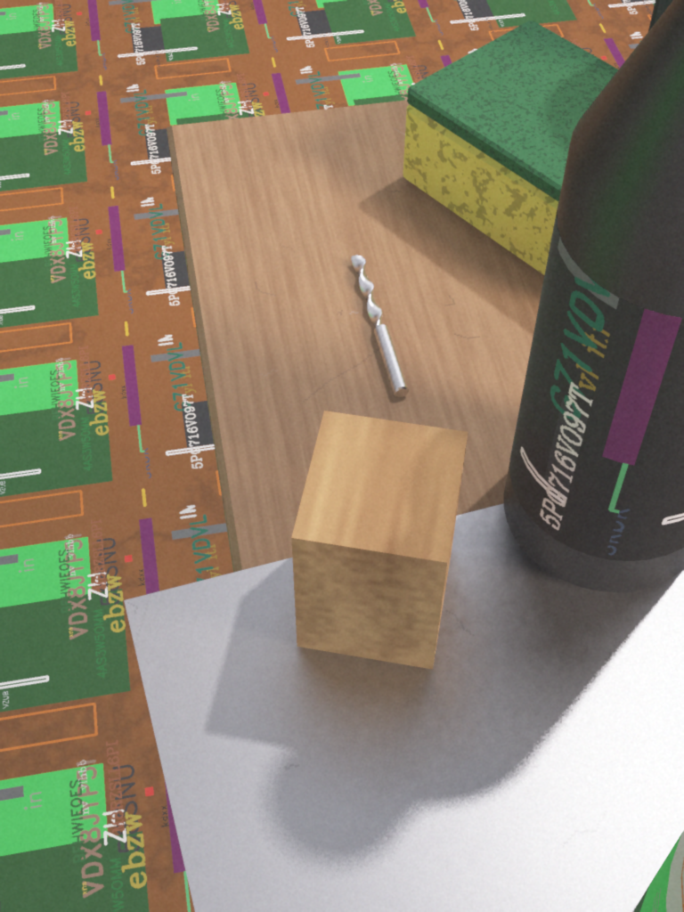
What's the spatial distance between the spot at pixel (106, 124) and the block at pixel (376, 538)? Roughly is fine. Use a full sentence.
Answer: The distance separating the spot at pixel (106, 124) and the block at pixel (376, 538) is roughly 1250 mm.
Give an estimate of the distance between the spot at pixel (580, 387) and the spot at pixel (633, 492). Roughly is fine. Use a full sentence.
Answer: The 3D distance between the spot at pixel (580, 387) and the spot at pixel (633, 492) comes to 32 mm.
How far is the spot at pixel (633, 492) from where the picture was taken? Roughly is fine. Use a full sentence.
Answer: In camera coordinates, the spot at pixel (633, 492) has a depth of 275 mm.
